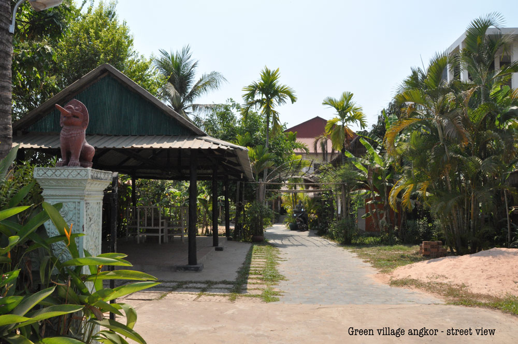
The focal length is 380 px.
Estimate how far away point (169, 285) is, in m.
7.129
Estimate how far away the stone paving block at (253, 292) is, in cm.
664.5
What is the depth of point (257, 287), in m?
7.059
